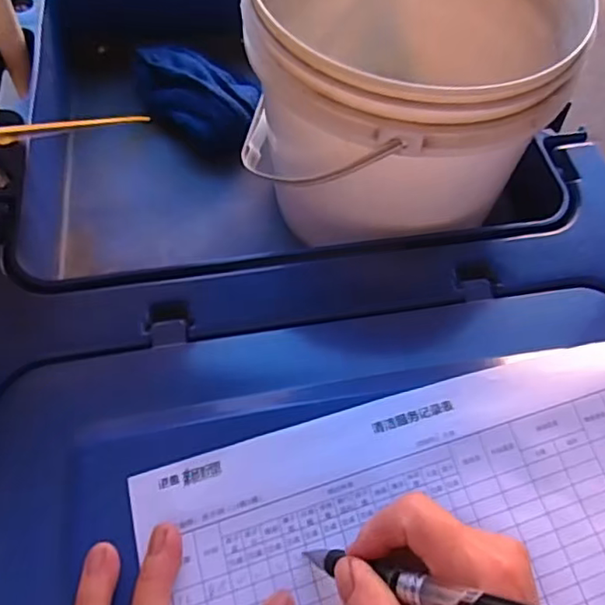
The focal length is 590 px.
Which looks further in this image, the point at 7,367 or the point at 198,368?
the point at 198,368

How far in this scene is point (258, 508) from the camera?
0.303m

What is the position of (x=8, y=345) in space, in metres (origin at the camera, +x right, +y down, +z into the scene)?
(-0.167, 0.023, 0.355)

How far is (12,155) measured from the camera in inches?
16.76

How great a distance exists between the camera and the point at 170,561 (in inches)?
11.33

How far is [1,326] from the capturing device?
360mm

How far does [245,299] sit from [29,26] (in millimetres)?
313

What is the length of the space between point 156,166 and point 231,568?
34.6cm

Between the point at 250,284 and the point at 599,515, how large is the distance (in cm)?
22.8

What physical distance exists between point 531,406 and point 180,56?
16.32 inches

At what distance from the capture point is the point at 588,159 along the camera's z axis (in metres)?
0.415

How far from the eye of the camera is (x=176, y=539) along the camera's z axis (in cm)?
29.3

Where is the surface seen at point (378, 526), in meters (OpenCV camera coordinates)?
(0.032, 0.091, 0.250)

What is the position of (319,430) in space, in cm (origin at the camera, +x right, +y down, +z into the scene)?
(0.9, 6.6, 31.8)

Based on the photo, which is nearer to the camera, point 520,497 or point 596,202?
point 520,497

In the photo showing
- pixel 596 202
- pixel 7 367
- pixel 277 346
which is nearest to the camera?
pixel 7 367

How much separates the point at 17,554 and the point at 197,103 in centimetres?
36.2

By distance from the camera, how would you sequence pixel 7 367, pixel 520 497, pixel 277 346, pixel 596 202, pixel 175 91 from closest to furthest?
pixel 520 497
pixel 7 367
pixel 596 202
pixel 277 346
pixel 175 91

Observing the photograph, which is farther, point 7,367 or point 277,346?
point 277,346

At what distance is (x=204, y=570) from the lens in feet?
0.961

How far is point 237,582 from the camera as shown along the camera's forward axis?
0.954ft

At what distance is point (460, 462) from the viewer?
308mm

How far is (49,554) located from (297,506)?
0.396 feet
